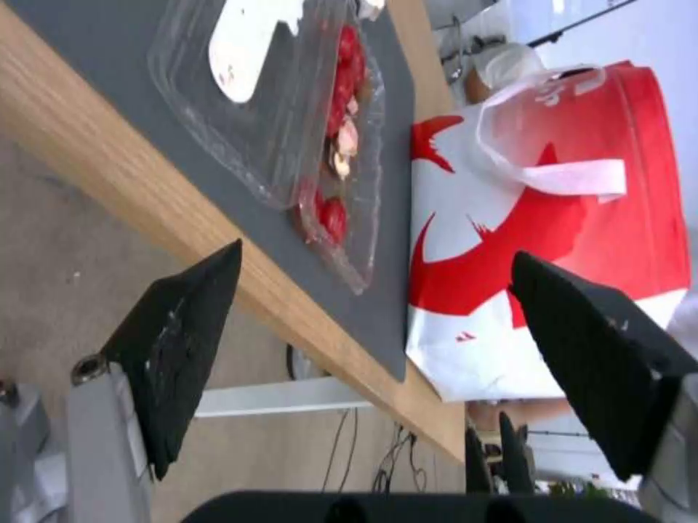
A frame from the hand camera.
Prompt: Which is further into the scene, the tray near (291,123) or point (198,368)?
Response: The tray near (291,123), it's more distant.

Prompt: Which sits in front relative to the camera, point (211,86) or point (570,27)?
Response: Closer: point (211,86)

Prompt: Which of these two is further from the camera: point (121,85), point (321,437)?
Response: point (321,437)

Prompt: Tell me the distance between the camera and point (400,249). Measure in m.
Response: Around 0.460 m.

